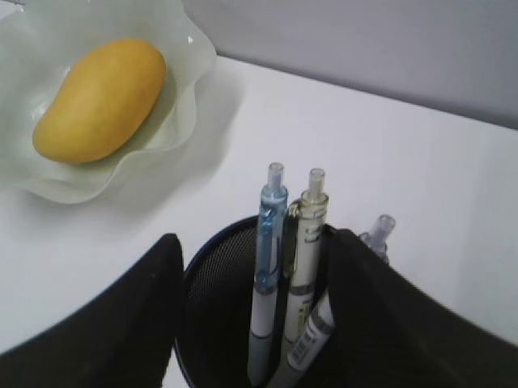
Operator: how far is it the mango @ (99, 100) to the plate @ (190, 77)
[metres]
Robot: ~0.069 meters.
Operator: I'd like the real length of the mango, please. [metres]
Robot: ~0.110 meters.
